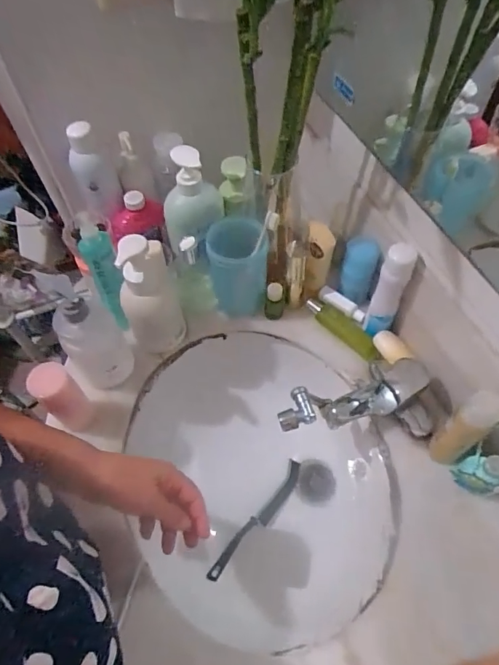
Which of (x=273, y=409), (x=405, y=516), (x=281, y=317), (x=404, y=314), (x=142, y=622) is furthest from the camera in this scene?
(x=273, y=409)

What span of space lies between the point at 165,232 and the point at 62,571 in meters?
0.501

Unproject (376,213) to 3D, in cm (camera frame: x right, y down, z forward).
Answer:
(17.7, -16.6, 62.2)

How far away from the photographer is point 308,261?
660mm

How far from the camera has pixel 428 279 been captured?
0.543 m

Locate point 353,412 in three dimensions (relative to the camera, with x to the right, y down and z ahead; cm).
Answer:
(13.5, 10.3, 57.5)

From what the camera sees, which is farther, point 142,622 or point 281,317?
point 281,317

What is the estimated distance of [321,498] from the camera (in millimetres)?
715

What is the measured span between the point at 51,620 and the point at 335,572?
18.32 inches

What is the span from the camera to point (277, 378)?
0.762 m

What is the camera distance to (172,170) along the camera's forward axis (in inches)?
27.45

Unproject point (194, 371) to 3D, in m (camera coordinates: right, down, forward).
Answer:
(-0.093, 0.066, 0.754)

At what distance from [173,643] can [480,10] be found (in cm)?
77.4

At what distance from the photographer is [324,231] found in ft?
2.037

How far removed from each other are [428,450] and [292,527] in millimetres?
247

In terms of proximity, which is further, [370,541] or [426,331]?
[370,541]

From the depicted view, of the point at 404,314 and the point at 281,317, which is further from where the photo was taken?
the point at 281,317

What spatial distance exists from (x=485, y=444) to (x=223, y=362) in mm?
405

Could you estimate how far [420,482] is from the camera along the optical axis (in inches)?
22.62

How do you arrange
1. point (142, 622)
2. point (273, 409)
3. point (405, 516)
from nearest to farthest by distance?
point (142, 622) → point (405, 516) → point (273, 409)

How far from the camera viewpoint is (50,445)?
0.439 metres

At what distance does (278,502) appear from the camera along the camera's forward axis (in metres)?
0.721

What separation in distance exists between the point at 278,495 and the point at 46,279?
90.6cm
